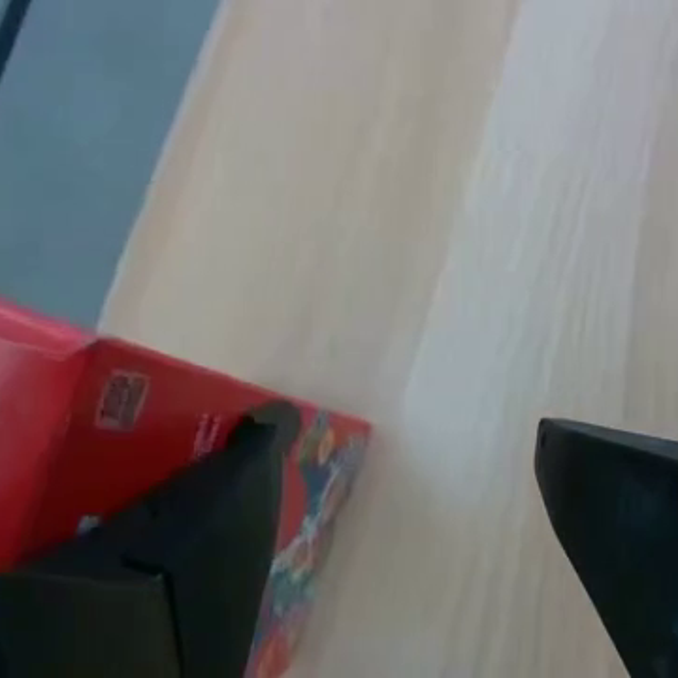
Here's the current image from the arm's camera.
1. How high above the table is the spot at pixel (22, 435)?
0.122 meters.
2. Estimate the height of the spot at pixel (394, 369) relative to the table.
0.000 meters.
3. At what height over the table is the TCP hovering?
0.069 meters.
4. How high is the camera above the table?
0.179 meters.
